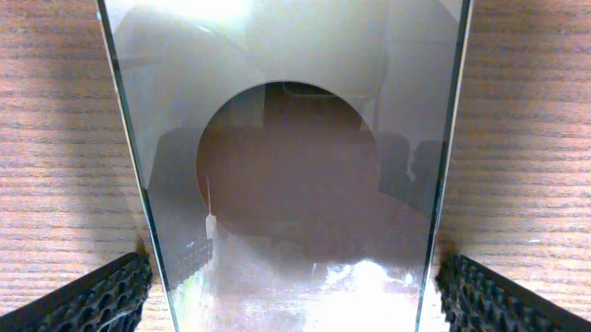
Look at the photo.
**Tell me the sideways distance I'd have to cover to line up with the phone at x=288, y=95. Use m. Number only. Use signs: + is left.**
+0.001

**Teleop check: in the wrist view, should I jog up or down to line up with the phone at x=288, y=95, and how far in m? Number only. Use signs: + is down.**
-0.057

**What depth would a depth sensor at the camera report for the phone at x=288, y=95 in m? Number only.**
0.068

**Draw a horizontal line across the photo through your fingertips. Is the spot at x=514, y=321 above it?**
no

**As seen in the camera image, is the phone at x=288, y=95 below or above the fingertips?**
above

